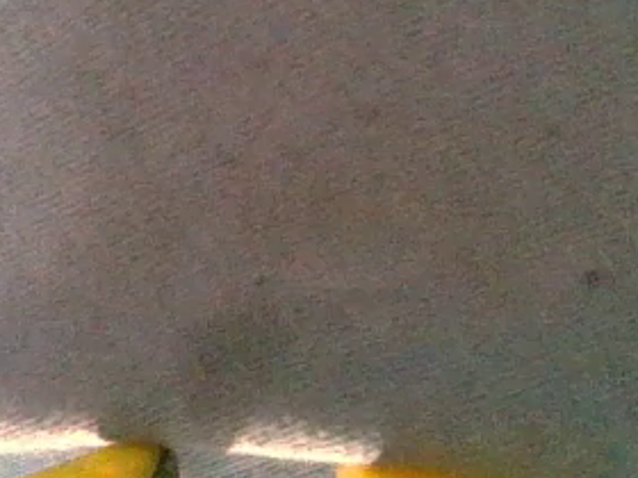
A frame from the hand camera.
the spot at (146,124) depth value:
7.9 cm
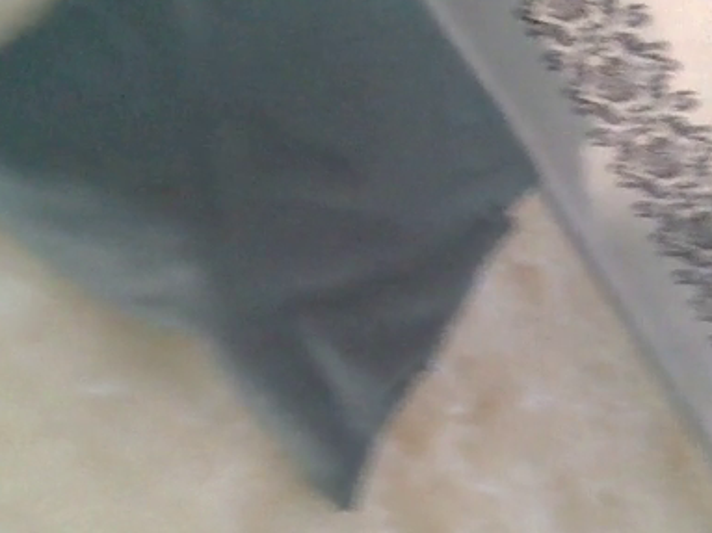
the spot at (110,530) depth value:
26.9 cm
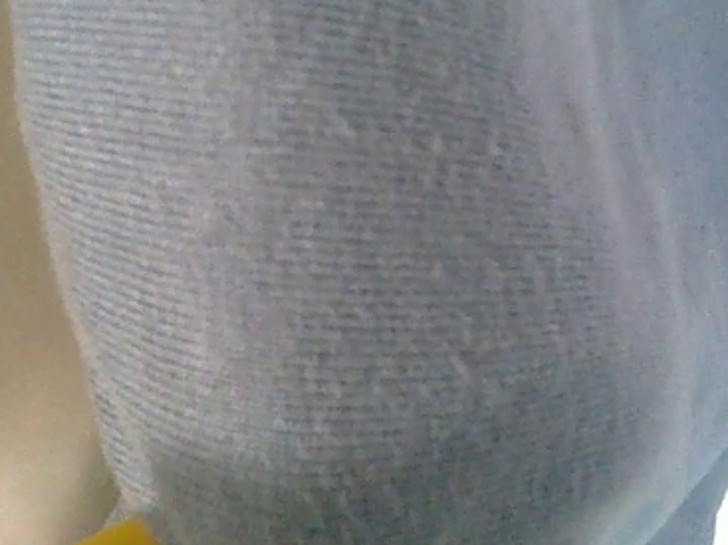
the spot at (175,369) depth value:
6.6 cm
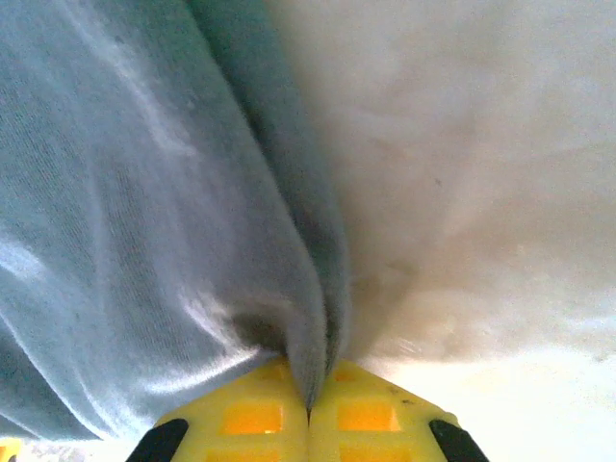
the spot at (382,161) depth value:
6.7 cm
